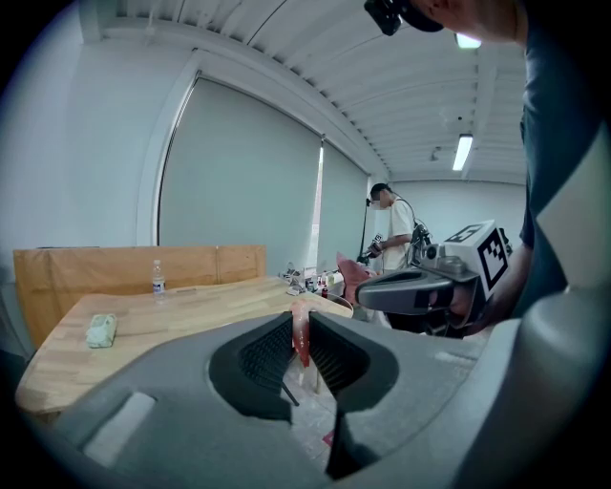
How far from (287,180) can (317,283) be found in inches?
54.74

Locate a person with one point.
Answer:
(392, 224)

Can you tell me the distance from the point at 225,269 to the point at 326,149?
2.232 meters

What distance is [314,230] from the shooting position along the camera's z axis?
2.099m

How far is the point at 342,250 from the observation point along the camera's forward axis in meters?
2.736

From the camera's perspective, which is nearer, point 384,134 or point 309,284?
point 309,284

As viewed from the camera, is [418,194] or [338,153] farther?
[418,194]

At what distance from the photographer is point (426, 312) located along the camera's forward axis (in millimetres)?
124

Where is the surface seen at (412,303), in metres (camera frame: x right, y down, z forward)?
(0.117, 0.066, 0.128)

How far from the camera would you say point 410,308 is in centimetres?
13.0

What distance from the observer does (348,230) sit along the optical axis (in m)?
2.829

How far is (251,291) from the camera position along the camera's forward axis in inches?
34.67

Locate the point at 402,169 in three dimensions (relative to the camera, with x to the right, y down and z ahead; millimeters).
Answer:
(2748, -2071, 3358)

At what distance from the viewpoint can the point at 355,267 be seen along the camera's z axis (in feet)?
5.190

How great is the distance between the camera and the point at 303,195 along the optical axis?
1.860 m

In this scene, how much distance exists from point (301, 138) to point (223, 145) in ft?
3.526

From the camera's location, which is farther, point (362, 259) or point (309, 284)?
point (362, 259)

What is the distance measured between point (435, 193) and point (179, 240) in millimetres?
5197
